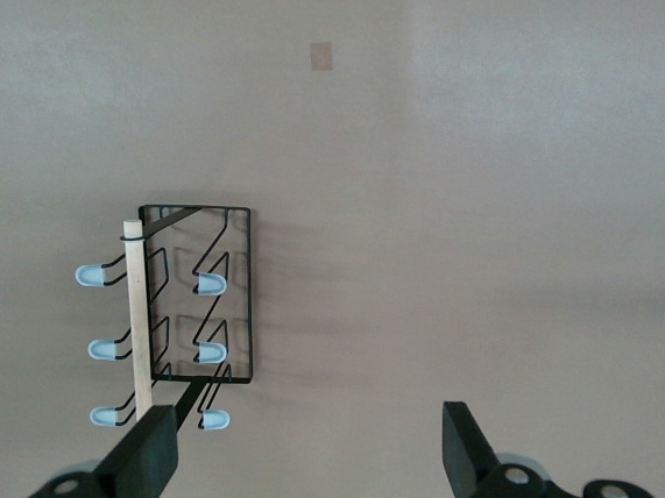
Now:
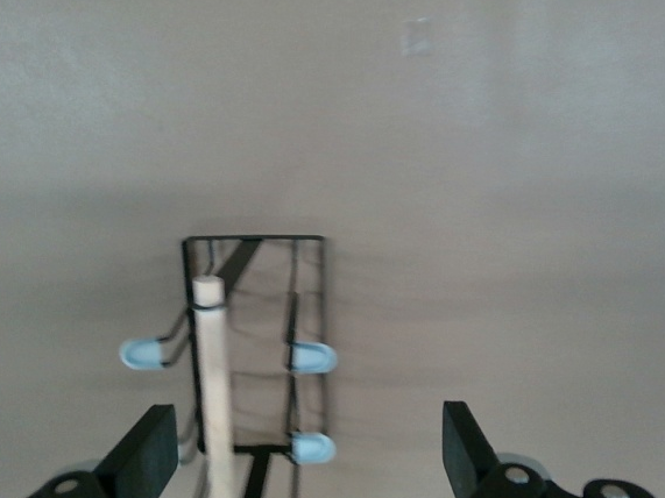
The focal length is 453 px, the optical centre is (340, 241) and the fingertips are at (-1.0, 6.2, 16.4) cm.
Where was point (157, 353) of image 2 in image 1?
[101, 275]
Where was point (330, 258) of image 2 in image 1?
[254, 226]
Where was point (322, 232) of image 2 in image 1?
[248, 205]
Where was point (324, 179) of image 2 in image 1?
[250, 163]
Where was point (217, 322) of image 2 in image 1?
[138, 251]
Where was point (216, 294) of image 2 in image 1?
[138, 229]
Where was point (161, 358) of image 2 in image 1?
[104, 280]
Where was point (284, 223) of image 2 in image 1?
[219, 197]
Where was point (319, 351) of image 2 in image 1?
[218, 280]
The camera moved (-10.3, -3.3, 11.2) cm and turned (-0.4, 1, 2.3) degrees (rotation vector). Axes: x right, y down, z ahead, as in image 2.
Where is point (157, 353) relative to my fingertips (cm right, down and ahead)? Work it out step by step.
Match in image 1: (101, 275)
Lens distortion: small
Without the rotation = (101, 275) rotated by (0.4, -1, -2.3) degrees = (92, 282)
Disparity in y = 282 − 353 = -71 px
Pixels from centre = 282 − 241 = 41 px
Depth = (focal length × move down − pixels from centre × move ahead) / disparity = (453 × (-3.3) − 41 × 11.2) / (-71) = (-1494.9 − 459.2) / (-71) = -1954.1 / (-71) = 27.5 cm
Right of the camera = (x − centre x) × depth / focal length = (157 − 340) × 27.5 / 453 = -11.1 cm
Down from the camera = (y − centre y) × depth / focal length = (353 − 241) × 27.5 / 453 = 6.8 cm
From the fingertips = (right, down, depth) − fingertips = (-11.1, 6.8, 27.5) − (-1.0, 6.2, 16.4) = (-10.1, 0.6, 11.1) cm
Between the fingers? no
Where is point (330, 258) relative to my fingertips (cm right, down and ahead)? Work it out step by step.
Match in image 1: (254, 226)
Lens distortion: small
Without the rotation = (254, 226) rotated by (0.4, -1, -2.3) degrees = (245, 226)
Disparity in x = 245 − 330 = -85 px
Pixels from centre = 245 − 340 = -95 px
Depth = (focal length × move right − pixels from centre × move ahead) / disparity = (453 × (-10.3) − (-95) × 11.2) / (-85) = (-4665.9 − (-1064)) / (-85) = -3601.9 / (-85) = 42.4 cm
Right of the camera = (x − centre x) × depth / focal length = (330 − 340) × 42.4 / 453 = -0.9 cm
Down from the camera = (y − centre y) × depth / focal length = (258 − 241) × 42.4 / 453 = 1.6 cm
From the fingertips = (right, down, depth) − fingertips = (-0.9, 1.6, 42.4) − (-1.0, 6.2, 16.4) = (0.1, -4.6, 26.0) cm
Between the fingers? no
